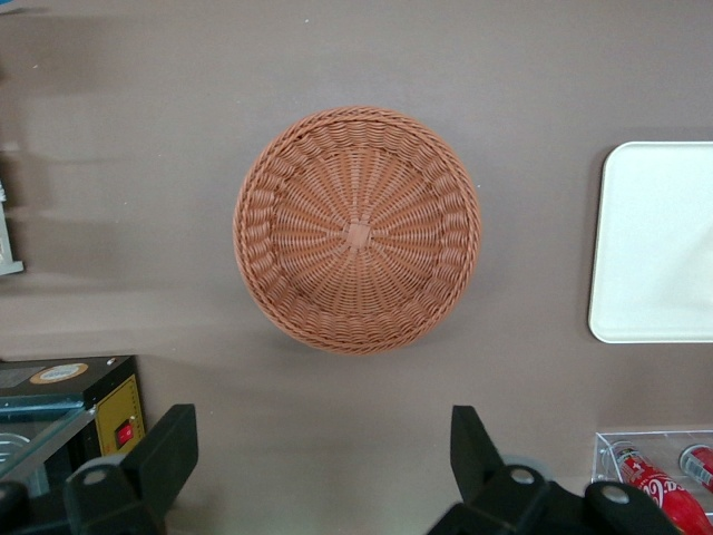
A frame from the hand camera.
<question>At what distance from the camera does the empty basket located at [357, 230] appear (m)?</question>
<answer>0.548</answer>
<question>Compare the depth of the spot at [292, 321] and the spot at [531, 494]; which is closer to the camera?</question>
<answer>spot at [531, 494]</answer>
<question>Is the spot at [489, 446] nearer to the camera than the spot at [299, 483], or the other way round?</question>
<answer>spot at [489, 446]</answer>
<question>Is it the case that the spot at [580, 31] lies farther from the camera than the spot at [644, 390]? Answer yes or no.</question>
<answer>No</answer>
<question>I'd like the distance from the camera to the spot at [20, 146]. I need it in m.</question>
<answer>0.540</answer>
